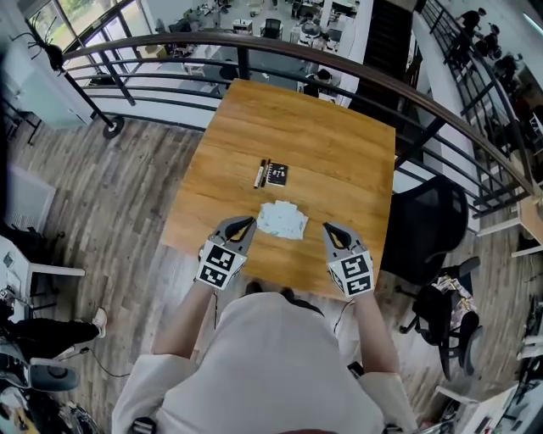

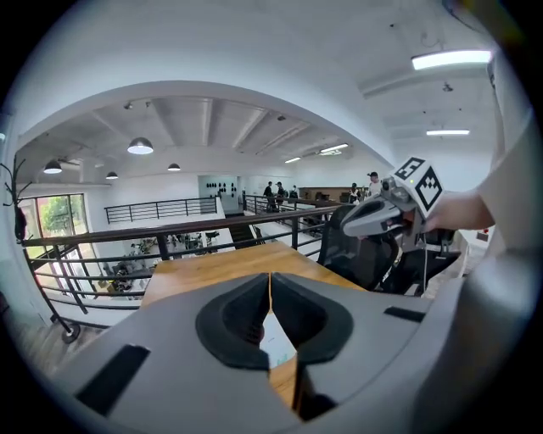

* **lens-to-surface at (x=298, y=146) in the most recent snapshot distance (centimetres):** 554
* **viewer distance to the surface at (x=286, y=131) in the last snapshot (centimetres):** 440
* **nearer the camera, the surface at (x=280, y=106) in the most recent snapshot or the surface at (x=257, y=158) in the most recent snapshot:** surface at (x=280, y=106) in the most recent snapshot
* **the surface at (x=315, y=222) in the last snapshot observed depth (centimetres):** 323
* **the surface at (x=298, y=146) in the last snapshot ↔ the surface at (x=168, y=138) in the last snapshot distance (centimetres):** 552
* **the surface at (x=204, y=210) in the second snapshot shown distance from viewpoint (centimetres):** 572
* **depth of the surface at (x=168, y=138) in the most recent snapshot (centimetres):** 369
